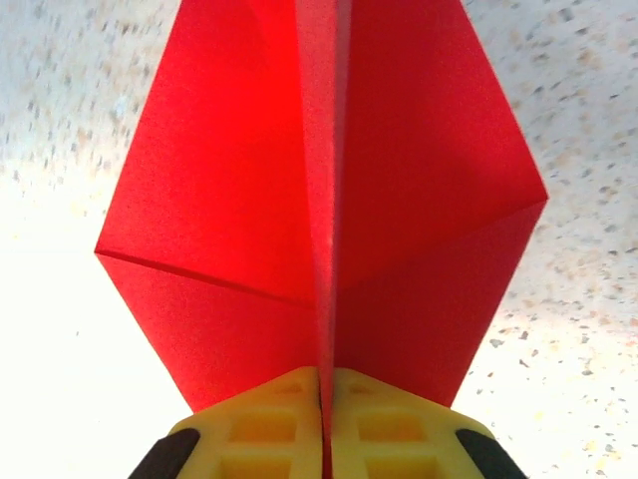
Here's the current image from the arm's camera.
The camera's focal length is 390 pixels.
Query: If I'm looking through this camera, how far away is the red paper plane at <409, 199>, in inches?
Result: 3.4 inches.
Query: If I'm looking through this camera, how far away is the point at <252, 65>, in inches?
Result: 3.1 inches.
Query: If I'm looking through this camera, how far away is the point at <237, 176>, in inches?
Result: 3.2 inches.
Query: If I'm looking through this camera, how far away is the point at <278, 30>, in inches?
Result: 3.1 inches.
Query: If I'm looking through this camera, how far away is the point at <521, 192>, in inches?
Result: 3.6 inches.
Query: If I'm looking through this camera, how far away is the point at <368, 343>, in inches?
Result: 3.6 inches.
